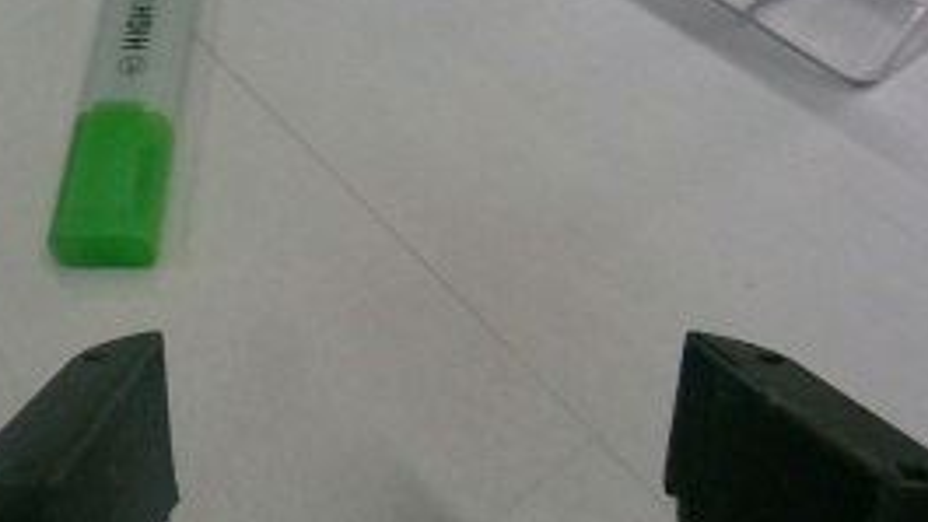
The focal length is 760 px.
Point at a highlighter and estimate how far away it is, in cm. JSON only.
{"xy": [113, 187], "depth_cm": 17.4}
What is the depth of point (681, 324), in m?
0.179
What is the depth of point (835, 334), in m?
0.180
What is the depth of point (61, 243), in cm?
17.1
